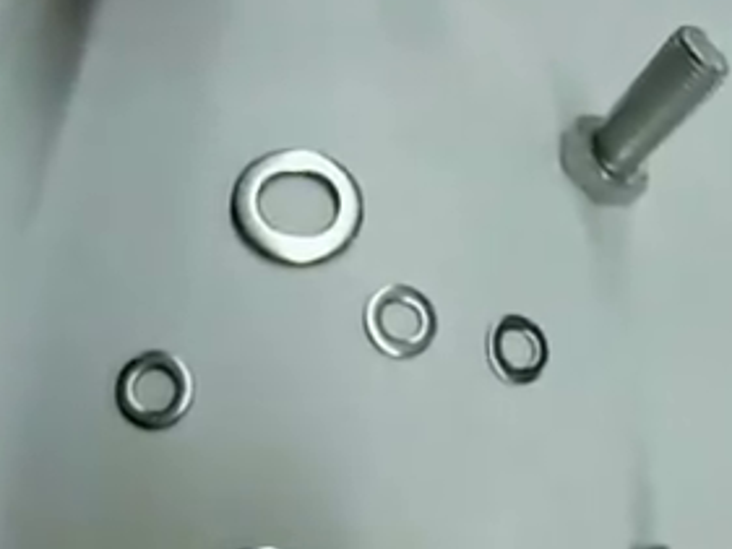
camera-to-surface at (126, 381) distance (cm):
12.3
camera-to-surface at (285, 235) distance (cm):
14.6
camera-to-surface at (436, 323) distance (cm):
14.5
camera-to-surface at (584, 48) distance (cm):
21.1
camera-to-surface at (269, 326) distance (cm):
13.6
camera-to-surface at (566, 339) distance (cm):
15.3
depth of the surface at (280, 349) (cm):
13.4
